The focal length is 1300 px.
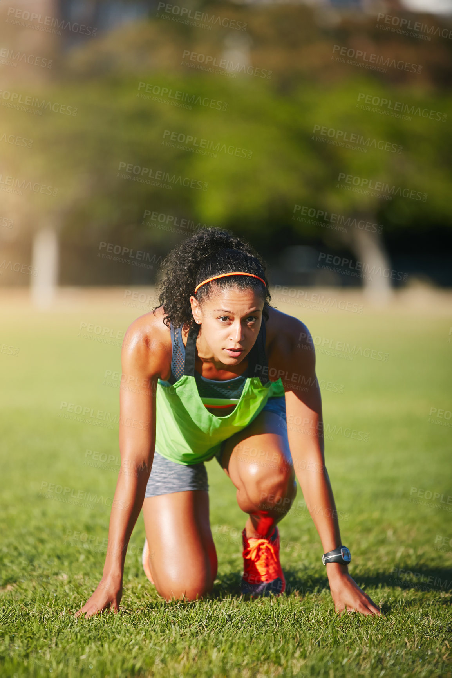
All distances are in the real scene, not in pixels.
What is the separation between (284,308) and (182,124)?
2261 centimetres

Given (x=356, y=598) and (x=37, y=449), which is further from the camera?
(x=37, y=449)

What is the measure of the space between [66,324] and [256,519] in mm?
37076

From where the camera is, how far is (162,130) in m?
70.0

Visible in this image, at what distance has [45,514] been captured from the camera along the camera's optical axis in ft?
36.4

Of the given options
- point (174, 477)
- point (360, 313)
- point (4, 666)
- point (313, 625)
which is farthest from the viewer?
point (360, 313)

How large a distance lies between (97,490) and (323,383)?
1195 centimetres

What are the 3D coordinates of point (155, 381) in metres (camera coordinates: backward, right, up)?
(-6.74, -0.37, -0.22)

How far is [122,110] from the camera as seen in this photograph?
6994 cm

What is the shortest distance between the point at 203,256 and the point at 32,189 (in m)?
60.4

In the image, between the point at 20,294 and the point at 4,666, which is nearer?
the point at 4,666

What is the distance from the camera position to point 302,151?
72.6 m

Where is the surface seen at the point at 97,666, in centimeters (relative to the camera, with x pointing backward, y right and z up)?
(-527, -52, -133)

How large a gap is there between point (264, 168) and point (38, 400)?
5012cm

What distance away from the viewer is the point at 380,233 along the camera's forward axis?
258ft

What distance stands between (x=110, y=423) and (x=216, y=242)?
12.0 m

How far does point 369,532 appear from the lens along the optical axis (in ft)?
34.2

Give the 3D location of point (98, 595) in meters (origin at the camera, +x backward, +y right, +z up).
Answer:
(-6.17, -0.61, -1.22)

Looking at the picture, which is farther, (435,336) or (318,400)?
(435,336)

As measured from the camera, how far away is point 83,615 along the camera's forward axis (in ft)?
20.1

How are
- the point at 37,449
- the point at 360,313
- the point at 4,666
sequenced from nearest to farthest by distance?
the point at 4,666, the point at 37,449, the point at 360,313

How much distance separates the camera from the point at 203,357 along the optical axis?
22.7 ft

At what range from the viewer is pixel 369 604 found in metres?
6.53
